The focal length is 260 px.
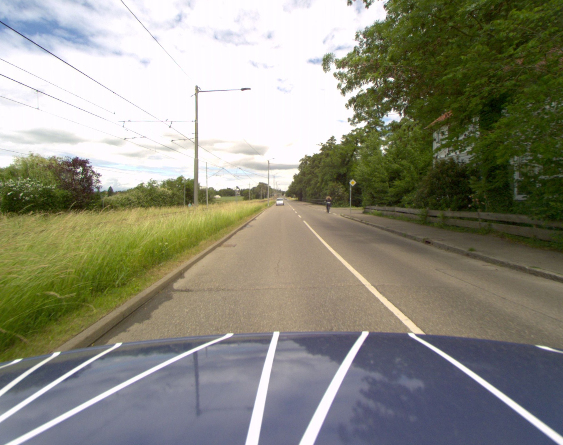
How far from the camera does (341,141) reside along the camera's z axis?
5091 cm

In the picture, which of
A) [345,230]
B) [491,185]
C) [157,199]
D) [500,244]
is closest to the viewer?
[500,244]

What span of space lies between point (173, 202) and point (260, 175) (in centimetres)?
1724

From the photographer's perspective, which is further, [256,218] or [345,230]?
[256,218]

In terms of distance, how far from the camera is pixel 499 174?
359 inches

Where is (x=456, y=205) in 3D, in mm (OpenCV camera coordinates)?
(8980, -879, 13600)

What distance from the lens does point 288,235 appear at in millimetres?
11285

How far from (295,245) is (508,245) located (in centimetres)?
655

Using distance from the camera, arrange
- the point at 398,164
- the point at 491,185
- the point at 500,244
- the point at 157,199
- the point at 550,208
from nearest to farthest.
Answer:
the point at 550,208
the point at 500,244
the point at 491,185
the point at 398,164
the point at 157,199

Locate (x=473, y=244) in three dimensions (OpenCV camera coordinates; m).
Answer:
(6.07, 0.68, 8.52)

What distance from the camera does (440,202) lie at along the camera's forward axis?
1402 centimetres

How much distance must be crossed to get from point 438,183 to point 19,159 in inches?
2926

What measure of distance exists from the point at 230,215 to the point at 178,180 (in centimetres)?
4619

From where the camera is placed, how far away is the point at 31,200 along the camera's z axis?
21916 millimetres

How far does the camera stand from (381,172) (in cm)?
2165

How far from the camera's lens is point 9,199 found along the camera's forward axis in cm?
2108

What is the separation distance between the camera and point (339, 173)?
50119 mm

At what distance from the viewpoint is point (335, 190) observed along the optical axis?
4277 cm

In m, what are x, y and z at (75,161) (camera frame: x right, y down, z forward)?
(-21.24, -6.34, 26.35)

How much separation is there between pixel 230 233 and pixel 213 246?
9.40 feet

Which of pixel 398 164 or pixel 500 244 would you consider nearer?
pixel 500 244

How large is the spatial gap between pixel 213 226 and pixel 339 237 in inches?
214
